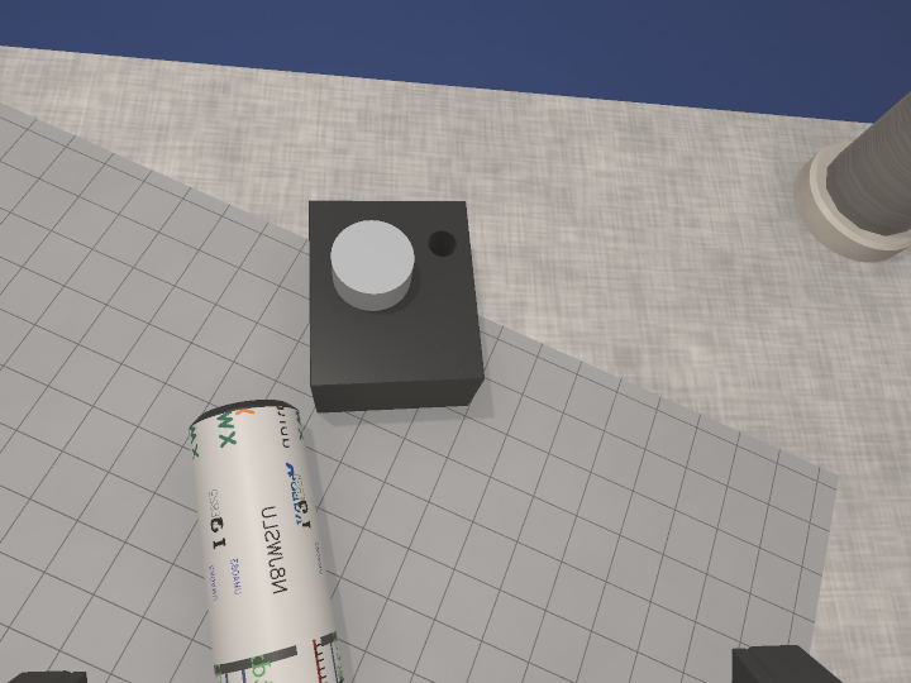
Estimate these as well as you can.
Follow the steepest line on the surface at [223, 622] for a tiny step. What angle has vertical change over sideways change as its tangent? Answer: 42 degrees
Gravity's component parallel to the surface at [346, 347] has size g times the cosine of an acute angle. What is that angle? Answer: 90 degrees
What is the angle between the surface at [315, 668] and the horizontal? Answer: 40 degrees
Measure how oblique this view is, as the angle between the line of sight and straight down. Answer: 22 degrees
